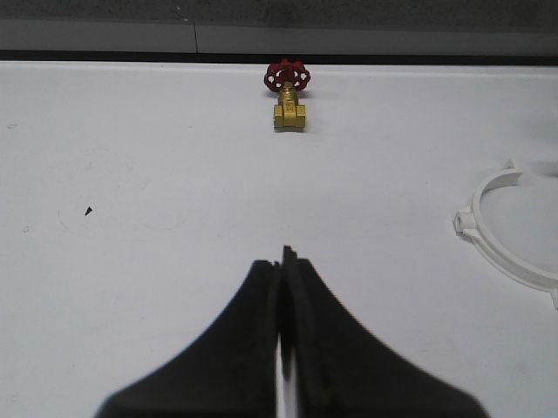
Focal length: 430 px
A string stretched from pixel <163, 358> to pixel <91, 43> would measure 15.3 in.
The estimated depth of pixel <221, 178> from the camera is 16.4 in.
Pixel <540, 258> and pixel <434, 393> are 14.8 in apart.
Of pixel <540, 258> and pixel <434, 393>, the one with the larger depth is pixel <540, 258>.
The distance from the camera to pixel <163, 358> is 12.1 in.
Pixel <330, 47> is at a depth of 21.1 in.
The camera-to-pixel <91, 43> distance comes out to 20.3 in.
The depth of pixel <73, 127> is 17.8 in.
